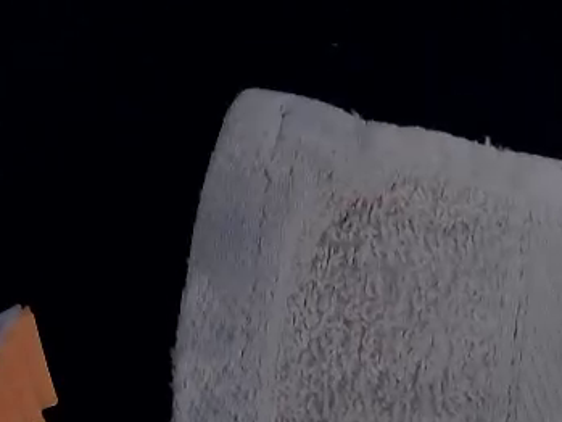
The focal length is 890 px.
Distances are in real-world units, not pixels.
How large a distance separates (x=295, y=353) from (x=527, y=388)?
0.050m

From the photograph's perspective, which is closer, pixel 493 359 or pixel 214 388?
pixel 214 388

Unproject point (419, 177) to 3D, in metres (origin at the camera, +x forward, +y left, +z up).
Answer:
(0.162, -0.025, 0.006)

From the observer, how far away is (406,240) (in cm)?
16.1

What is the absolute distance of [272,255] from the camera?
0.493ft

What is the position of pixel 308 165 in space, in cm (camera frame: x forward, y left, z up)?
(15.3, -0.5, 0.8)

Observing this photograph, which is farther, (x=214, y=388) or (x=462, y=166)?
(x=462, y=166)

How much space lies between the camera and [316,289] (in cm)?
15.3

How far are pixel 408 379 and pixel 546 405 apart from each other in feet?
0.108

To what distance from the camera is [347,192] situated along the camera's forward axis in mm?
155

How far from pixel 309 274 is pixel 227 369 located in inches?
0.87

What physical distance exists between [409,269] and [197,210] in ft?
0.135

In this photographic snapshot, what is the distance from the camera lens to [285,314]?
150 millimetres

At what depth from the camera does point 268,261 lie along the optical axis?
0.150 m

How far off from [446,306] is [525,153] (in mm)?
37

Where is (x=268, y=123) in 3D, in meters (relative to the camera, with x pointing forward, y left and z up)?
(0.152, 0.002, 0.015)

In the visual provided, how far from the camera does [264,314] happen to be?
149mm

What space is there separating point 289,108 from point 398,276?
3.6cm

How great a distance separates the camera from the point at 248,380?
0.147 meters

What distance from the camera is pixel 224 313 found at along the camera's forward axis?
5.79 inches
